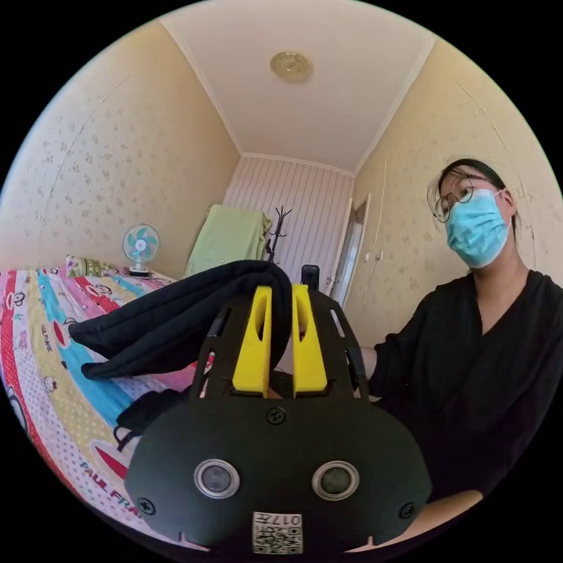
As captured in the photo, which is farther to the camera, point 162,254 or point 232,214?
point 232,214

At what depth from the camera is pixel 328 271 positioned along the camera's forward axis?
2781mm

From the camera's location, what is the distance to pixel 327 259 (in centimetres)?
277.3

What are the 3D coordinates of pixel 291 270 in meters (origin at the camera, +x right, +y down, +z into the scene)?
(0.127, -0.305, 2.827)

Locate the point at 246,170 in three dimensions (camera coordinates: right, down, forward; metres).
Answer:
(-0.764, -2.372, 2.809)

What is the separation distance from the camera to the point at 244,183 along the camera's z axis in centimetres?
282.6

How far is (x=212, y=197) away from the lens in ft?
8.30

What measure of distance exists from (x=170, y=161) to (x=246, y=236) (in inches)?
62.40

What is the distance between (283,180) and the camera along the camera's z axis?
2774 millimetres

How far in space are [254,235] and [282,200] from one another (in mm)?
923

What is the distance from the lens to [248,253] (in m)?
2.55

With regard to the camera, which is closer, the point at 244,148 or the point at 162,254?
the point at 162,254

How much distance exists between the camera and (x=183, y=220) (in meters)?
2.07

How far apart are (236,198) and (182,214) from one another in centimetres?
120.1

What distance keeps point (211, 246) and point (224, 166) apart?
62.23 inches

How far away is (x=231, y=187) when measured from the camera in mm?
2841
